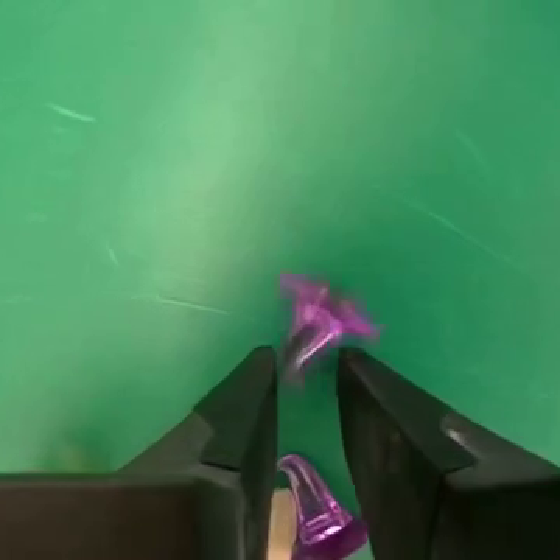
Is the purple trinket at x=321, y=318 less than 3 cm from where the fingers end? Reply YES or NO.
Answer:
YES
